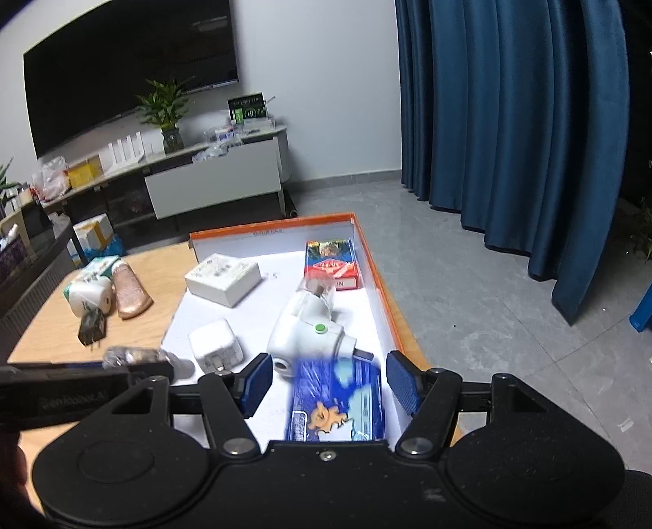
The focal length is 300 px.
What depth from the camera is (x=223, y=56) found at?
45.96 inches

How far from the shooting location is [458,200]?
1.354m

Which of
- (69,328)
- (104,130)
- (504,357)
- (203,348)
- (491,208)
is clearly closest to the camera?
(203,348)

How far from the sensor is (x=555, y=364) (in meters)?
0.640

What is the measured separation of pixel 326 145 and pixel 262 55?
2.178ft

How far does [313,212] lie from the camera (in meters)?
1.525

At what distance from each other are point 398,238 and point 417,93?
30.77 inches

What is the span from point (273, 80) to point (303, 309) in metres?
1.623

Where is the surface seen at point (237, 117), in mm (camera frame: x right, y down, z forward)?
(-484, -901, 1372)

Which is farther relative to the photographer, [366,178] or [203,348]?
[366,178]

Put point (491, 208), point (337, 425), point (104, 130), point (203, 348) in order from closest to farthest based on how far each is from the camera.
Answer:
point (337, 425)
point (203, 348)
point (491, 208)
point (104, 130)

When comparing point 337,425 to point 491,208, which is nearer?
point 337,425

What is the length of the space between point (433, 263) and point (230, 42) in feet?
4.891

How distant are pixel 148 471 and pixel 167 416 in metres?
0.023

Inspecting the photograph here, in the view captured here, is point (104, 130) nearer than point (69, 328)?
No

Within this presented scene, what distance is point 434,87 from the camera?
1118mm

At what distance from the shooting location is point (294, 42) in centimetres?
123.3

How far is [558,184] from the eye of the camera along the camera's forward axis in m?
0.719

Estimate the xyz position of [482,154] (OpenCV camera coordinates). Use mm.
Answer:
(624, -544, 1034)

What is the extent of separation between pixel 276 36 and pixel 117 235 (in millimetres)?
1347

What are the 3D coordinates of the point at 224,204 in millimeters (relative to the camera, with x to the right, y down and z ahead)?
(-628, -498, 1702)

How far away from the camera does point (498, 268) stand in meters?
1.011

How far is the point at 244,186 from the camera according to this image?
1.247 metres
